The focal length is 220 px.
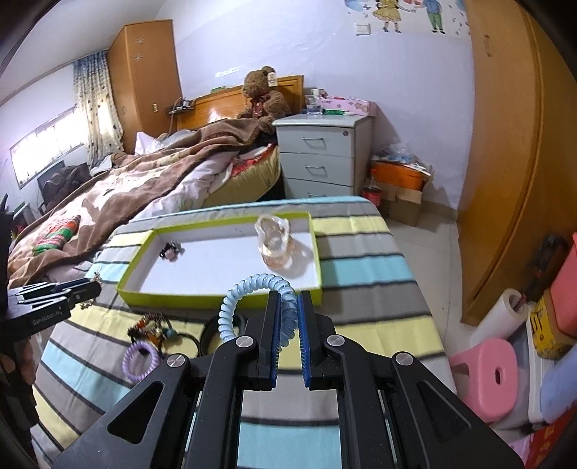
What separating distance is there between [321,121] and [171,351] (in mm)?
997

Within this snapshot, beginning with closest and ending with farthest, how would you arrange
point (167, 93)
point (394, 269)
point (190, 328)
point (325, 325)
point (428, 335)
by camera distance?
point (325, 325), point (428, 335), point (190, 328), point (394, 269), point (167, 93)

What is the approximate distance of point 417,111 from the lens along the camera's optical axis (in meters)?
0.957

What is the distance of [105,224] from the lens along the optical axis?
1.882 ft

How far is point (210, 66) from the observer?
57.37 inches

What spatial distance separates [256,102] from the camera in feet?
3.672

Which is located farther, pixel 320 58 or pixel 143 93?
pixel 143 93

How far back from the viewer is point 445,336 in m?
0.616

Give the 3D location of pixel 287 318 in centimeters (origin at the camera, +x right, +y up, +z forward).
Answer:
(0.0, -4.2, 11.7)

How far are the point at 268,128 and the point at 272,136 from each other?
0.070 meters

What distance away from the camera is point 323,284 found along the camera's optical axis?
267 millimetres

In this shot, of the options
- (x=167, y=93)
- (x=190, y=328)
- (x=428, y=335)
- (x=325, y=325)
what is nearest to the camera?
(x=325, y=325)

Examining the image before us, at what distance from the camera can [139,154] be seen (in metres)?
1.623

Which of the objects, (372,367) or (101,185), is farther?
(101,185)

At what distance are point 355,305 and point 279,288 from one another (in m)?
0.140

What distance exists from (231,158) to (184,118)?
1.406 metres

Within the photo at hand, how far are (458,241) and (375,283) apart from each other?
114.3 centimetres

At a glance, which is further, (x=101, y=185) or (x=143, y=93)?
(x=143, y=93)

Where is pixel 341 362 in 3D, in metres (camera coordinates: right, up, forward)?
(0.018, -0.041, 0.066)

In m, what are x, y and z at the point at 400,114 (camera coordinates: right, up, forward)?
(0.668, 0.750, 1.026)

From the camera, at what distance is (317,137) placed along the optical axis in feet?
3.032

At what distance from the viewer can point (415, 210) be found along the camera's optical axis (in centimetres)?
107.3

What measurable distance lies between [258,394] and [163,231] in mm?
316
